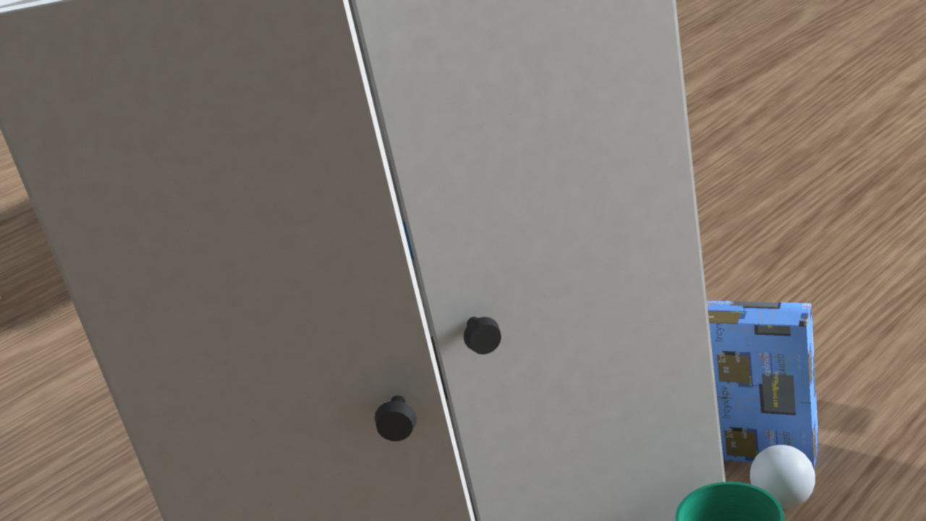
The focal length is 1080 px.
Q1. What distance separates the point at (x=752, y=421) from the camera?
A1. 1.024 m

Q2. Need depth of the ball seen at (x=783, y=475) from the camera.
A2. 0.955 m

Q3. which of the point at (x=825, y=360) and the box seen at (x=764, y=377) does the camera see from farther away
A3. the point at (x=825, y=360)

Q4. Please compare the point at (x=719, y=35) and the point at (x=782, y=409) and say which is nearer to the camera.
A4. the point at (x=782, y=409)

Q5. Would the point at (x=813, y=415) be more than 0.43 m from the camera in this shot? Reply YES or NO.
A5. YES

Q6. I want to know how far the point at (x=420, y=428) is from the camera.
A6. 0.735 m

